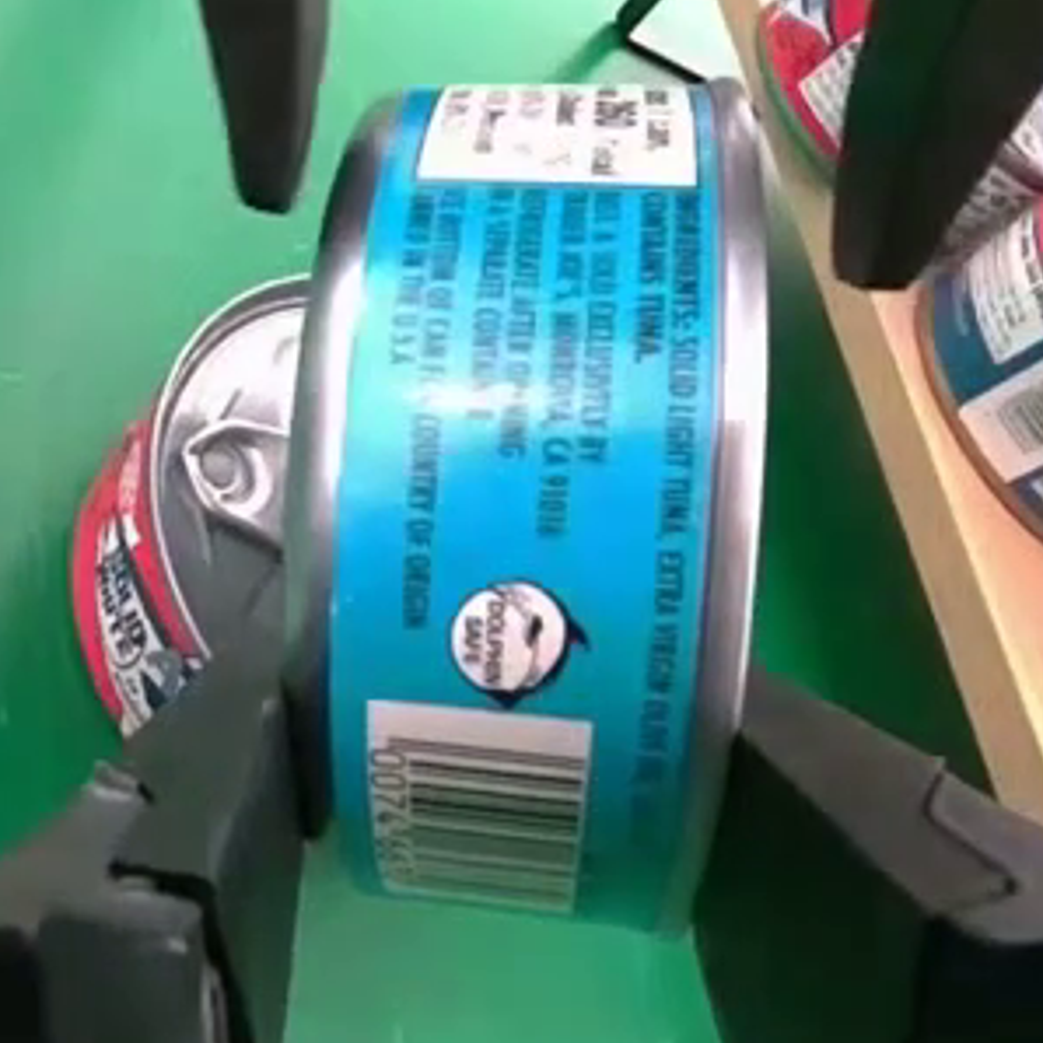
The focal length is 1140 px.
(1) How wide must the gripper open to fit around the blue-labelled tin at (533,460)?
Solution: Approx. 34 mm.
(2) Distance from the blue-labelled tin at (533,460) to the red tin at (173,544)?
Solution: Approx. 71 mm.
(3) What is the distance between the camera and the red tin at (173,544)?
Solution: Approx. 143 mm.
